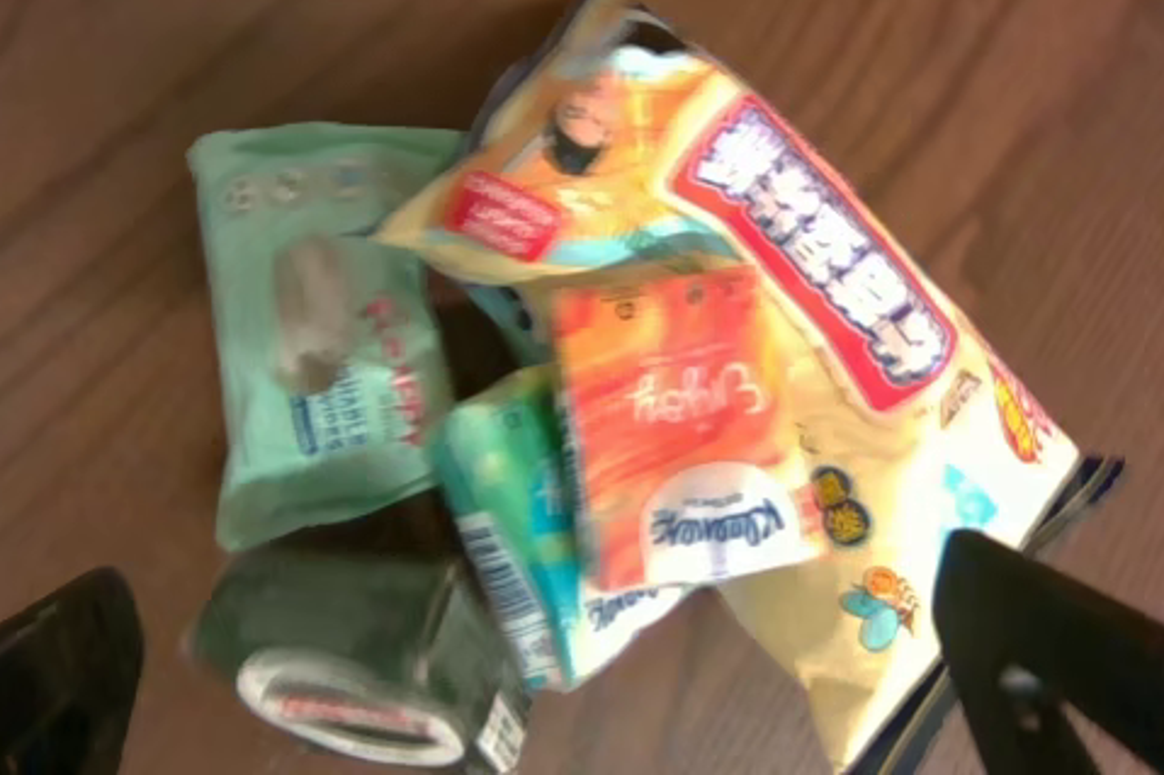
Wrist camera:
Q1. If someone looked at this image through the back of the sheet, on which side of the red label @ (756, 178) would they see the green pack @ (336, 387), right or left?
A1. Right

Q2. Which way, right or left, would the red label @ (756, 178) travel in the picture if someone kicked it straight at the round label @ (309, 691)?
A2. Left

Q3. If you read the photo like a line of Hebrew text, does the green pack come before or after the middle?
A3. After

